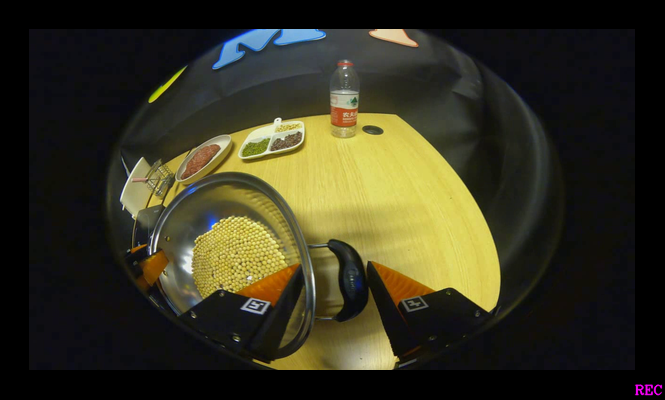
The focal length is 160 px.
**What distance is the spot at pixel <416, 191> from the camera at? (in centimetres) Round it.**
22 cm

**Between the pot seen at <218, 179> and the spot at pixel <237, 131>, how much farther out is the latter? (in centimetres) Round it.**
24 cm

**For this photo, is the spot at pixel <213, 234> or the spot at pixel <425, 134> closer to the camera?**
the spot at pixel <213, 234>

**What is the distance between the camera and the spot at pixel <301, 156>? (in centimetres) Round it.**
28 cm

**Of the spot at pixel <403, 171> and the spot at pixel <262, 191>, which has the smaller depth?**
the spot at pixel <262, 191>

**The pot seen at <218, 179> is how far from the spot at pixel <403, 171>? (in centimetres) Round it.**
30 cm

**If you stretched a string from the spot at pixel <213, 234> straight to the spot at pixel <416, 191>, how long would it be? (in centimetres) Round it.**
34 cm

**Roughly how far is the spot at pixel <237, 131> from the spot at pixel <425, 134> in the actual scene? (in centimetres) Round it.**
69 cm

